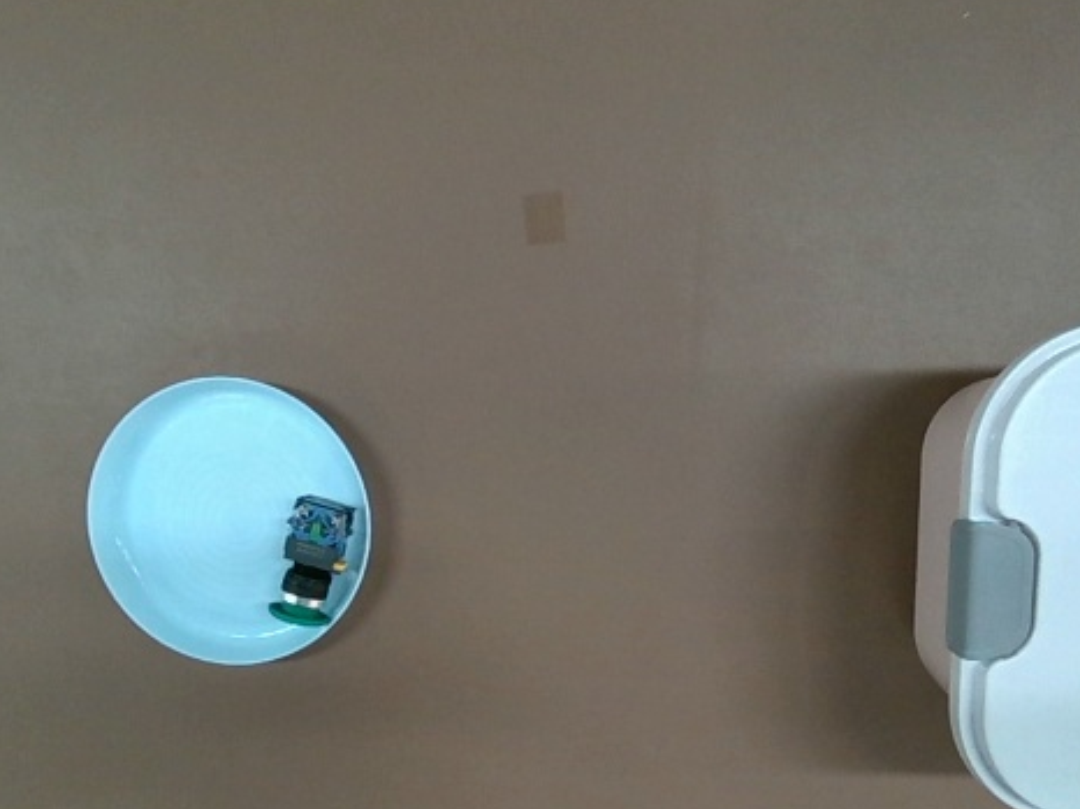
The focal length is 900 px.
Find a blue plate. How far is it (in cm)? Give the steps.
Position in the image: (200, 474)
Edges: (229, 379), (229, 664)
Size in the image = 664 − 379 = 285 px
Physical size ≈ 18.4 cm
Depth = focal length × physical size / size in the image = 900 × 18.4 / 285 = 58.1 cm
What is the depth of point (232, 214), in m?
0.558
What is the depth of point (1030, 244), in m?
0.525
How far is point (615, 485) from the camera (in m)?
0.566
